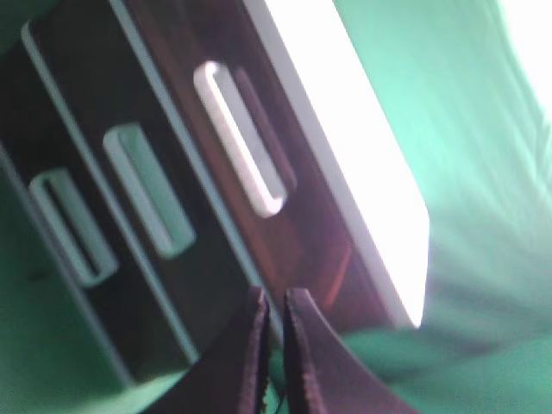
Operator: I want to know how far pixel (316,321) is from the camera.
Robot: Approximately 9.5 cm.
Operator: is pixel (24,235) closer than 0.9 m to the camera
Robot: Yes.
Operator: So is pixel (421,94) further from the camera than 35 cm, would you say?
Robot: Yes.
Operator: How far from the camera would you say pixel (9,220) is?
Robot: That's 34.8 cm.
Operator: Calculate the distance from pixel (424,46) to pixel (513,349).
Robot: Around 31.2 cm.
